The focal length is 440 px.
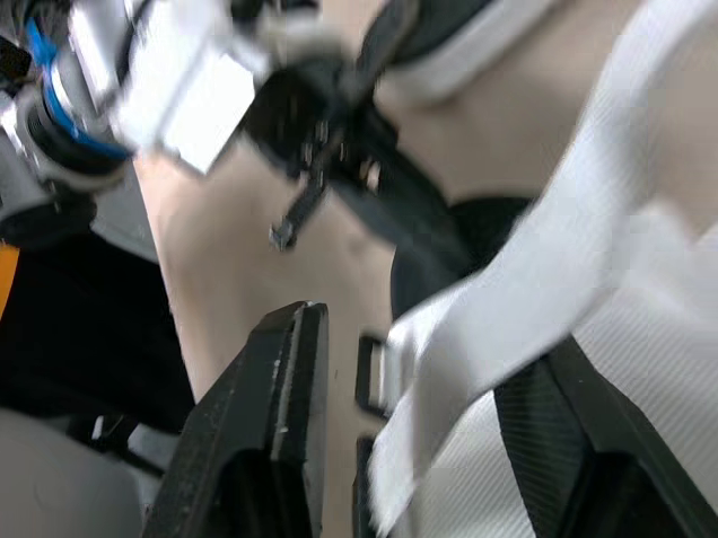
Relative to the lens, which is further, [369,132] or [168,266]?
[168,266]

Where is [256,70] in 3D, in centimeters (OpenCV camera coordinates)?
(-2.7, -5.2, 11.5)

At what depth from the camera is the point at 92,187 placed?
0.880 ft

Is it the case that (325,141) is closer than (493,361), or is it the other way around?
(493,361)

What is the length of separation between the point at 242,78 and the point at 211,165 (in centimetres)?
2.6

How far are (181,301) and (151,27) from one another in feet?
0.730

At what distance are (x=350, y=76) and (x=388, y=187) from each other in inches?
1.64

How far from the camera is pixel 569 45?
0.672 ft

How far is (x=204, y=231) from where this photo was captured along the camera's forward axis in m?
0.320

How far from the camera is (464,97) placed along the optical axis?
0.759ft

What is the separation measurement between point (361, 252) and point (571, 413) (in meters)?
0.176

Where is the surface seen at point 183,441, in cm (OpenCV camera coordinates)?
(-2.5, 2.4, 6.1)

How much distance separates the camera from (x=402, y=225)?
6.42 inches

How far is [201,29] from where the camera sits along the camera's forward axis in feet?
0.373

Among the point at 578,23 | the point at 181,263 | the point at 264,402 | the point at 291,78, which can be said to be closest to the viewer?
the point at 264,402

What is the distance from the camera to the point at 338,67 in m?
0.158

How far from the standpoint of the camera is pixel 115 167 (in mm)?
265

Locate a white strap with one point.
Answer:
[540, 258]
